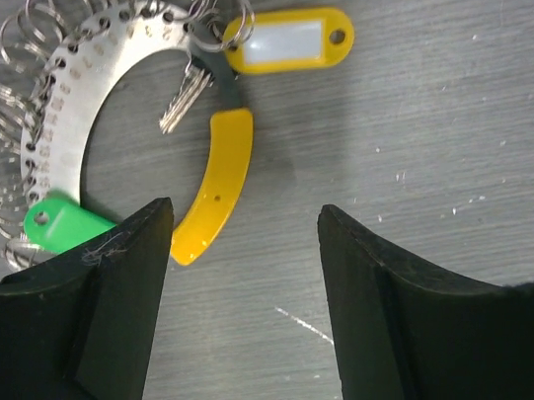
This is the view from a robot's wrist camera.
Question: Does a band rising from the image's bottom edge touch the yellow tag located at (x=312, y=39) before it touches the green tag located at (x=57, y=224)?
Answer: no

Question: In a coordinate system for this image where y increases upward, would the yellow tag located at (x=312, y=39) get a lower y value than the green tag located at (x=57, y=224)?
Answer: no

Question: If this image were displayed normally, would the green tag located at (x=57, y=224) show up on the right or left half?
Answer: left

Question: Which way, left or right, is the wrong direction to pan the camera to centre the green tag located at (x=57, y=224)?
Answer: right

